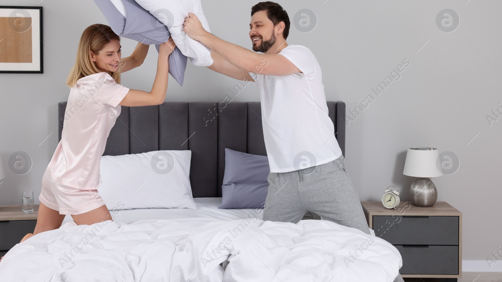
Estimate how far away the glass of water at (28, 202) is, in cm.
276.8
